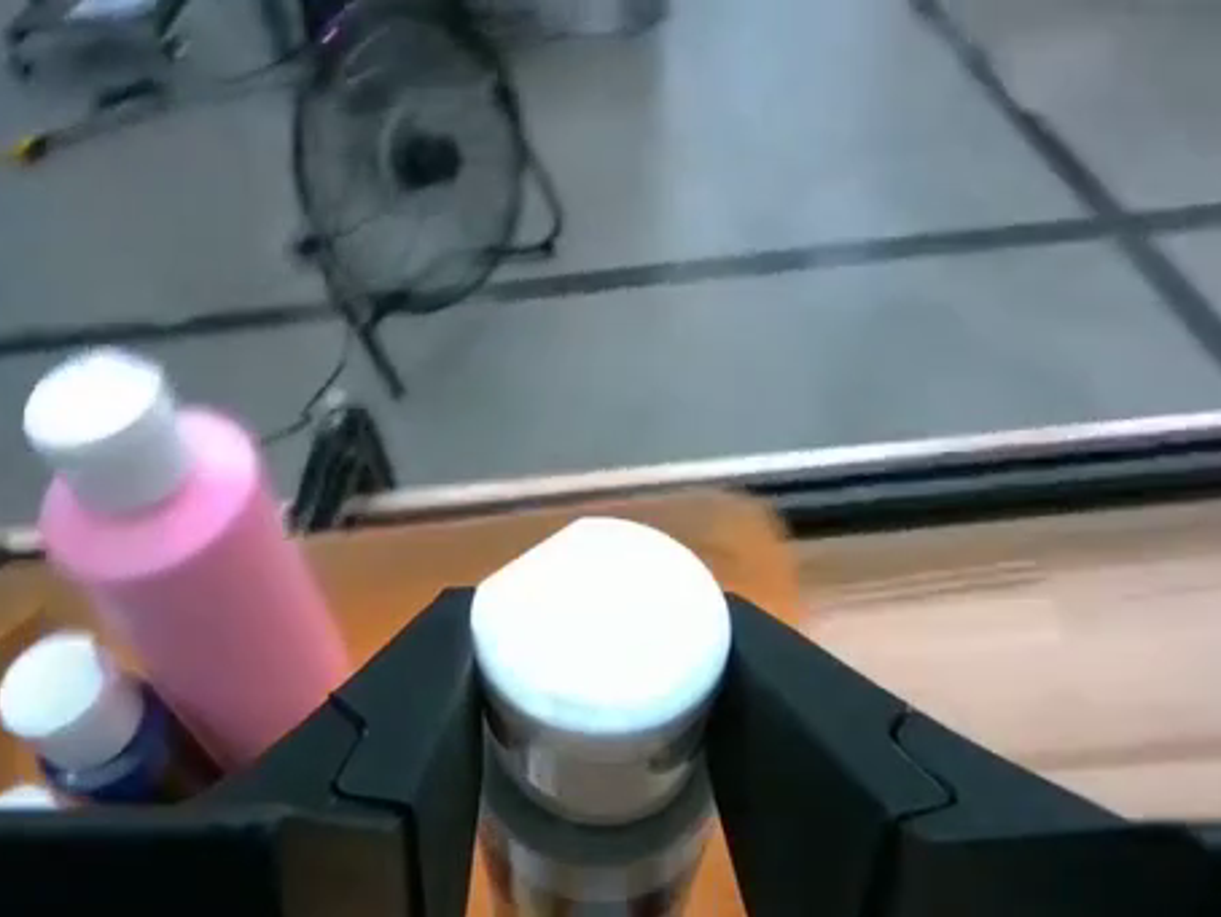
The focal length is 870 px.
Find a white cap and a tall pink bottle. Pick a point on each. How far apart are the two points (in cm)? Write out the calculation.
White cap: pixel (100, 407), depth ≈ 17.3 cm
Tall pink bottle: pixel (160, 525), depth ≈ 18.3 cm
Offset across the image ≈ 2.5 cm
Depth offset = 18.3 - 17.3 = 1.0 cm
Straight-line distance = √(offset across the image² + depth offset²) = √(2.5² + 1.0²) = 2.7 cm
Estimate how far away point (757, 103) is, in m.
2.272
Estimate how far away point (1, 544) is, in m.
0.339
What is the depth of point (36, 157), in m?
2.494
